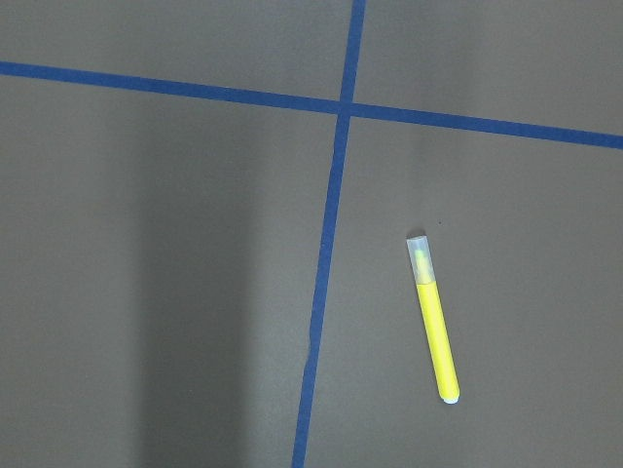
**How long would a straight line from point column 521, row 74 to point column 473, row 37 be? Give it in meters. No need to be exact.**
0.04

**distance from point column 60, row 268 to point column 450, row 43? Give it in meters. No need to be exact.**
0.34

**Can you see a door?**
no

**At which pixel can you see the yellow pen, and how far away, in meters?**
column 433, row 319, 0.34 m

